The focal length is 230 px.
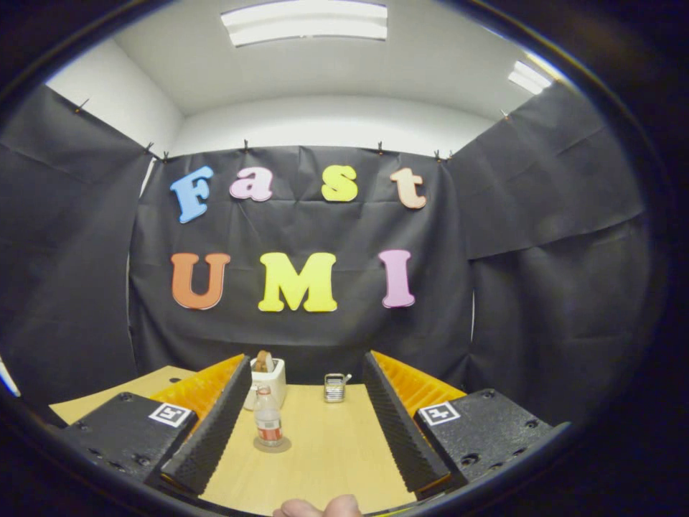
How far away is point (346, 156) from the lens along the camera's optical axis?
1.261m

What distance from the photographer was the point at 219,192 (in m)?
1.123

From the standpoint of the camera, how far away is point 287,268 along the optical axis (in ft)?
3.319

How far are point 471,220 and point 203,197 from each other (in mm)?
1462

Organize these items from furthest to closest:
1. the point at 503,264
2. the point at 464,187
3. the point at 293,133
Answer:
the point at 293,133 > the point at 464,187 > the point at 503,264

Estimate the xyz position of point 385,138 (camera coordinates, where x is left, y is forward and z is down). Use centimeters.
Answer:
(-33.4, 150.9, -100.0)

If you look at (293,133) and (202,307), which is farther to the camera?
(293,133)

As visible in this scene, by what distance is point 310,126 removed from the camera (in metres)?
1.566

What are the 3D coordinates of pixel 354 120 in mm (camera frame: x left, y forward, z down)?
(-130, 1593, -1266)

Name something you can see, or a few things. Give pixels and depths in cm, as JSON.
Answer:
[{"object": "upright bottle", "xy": [269, 424], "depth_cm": 37.1}, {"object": "white holder", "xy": [269, 381], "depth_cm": 57.2}, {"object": "small ridged cup", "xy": [333, 388], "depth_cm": 64.3}]

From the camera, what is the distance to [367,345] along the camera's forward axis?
0.948m

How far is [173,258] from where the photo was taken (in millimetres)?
980

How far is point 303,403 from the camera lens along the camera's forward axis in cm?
58.4

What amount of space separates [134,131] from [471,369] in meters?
3.013

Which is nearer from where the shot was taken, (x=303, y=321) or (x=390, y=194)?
(x=303, y=321)

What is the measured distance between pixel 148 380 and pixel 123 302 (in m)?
0.583

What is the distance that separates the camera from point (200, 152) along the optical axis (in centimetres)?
122.1

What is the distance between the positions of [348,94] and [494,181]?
1796mm
